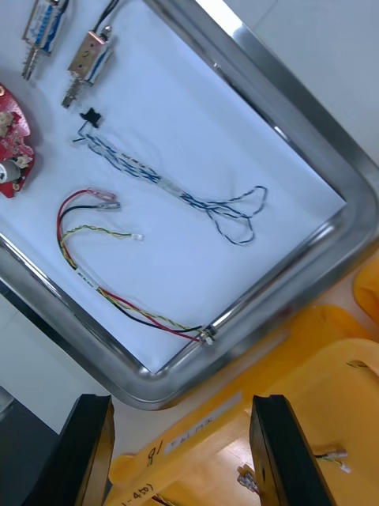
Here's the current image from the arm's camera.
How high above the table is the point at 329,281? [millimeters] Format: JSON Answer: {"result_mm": 29}
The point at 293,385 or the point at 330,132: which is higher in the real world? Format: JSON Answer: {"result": "point at 293,385"}
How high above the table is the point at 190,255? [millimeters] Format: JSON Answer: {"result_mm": 0}
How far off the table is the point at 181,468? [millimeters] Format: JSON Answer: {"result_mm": 65}
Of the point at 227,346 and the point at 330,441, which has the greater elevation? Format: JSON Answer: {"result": "point at 227,346"}
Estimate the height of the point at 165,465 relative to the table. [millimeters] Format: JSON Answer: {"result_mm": 63}
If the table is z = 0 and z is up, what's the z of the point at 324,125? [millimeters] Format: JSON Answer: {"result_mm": 28}
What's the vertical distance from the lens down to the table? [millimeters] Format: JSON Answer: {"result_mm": 235}
